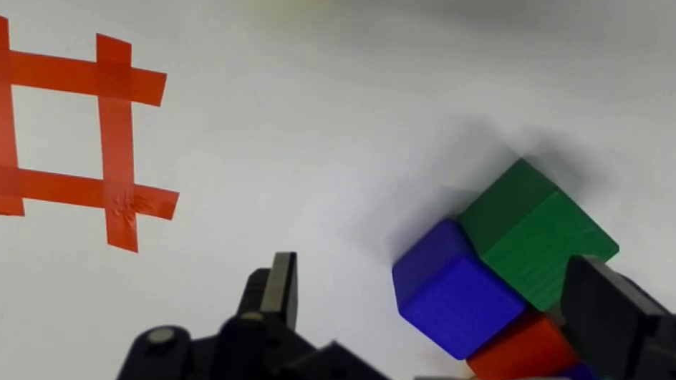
Looking at the image, the green block at (529, 229) is positioned relative to the blue cube at (459, 304) in this vertical direction: up.
the way the green block at (529, 229) has to move sideways to be horizontally centred in the shot: left.
